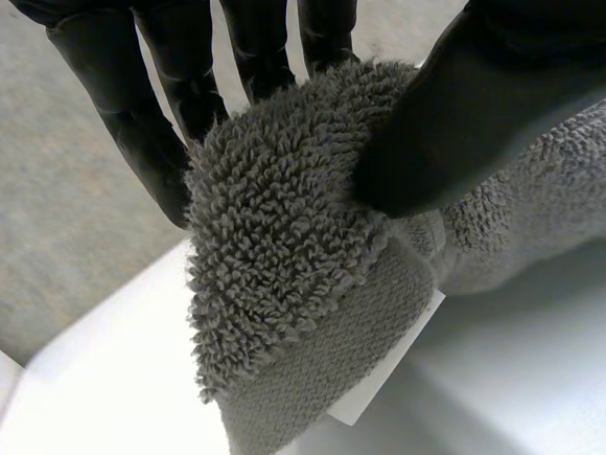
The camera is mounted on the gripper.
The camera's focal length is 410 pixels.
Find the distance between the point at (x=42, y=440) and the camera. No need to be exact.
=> 41cm.
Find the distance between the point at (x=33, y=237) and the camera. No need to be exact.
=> 60cm.
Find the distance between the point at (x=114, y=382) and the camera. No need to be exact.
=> 41cm.
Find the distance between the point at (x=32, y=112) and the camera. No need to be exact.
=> 57cm.
